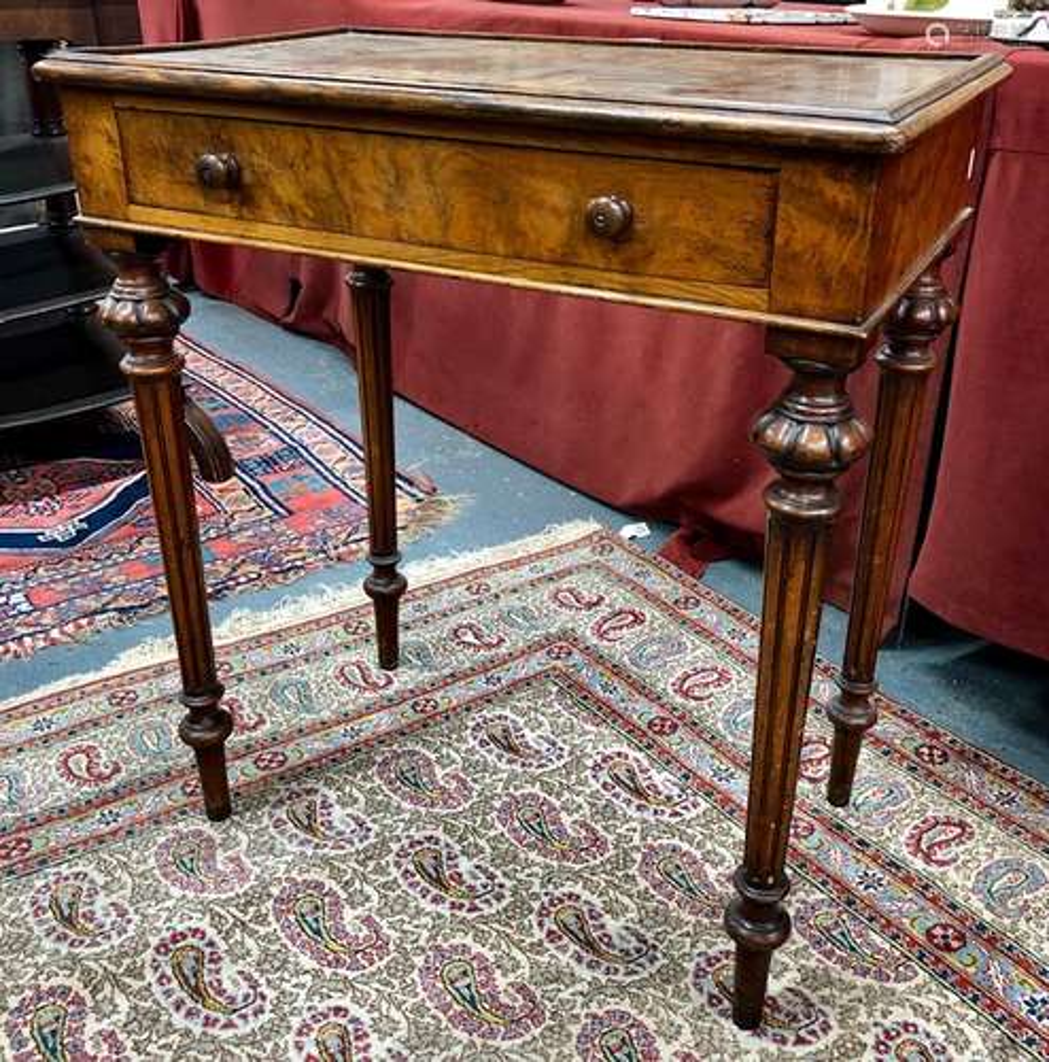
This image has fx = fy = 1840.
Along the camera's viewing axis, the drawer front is 161 centimetres out.
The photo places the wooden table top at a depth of 163 centimetres.
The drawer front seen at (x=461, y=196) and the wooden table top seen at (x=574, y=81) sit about 15 centimetres from each other.
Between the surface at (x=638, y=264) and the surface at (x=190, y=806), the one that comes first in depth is the surface at (x=638, y=264).
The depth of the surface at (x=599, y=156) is 153 centimetres.
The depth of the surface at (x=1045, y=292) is 214 centimetres.
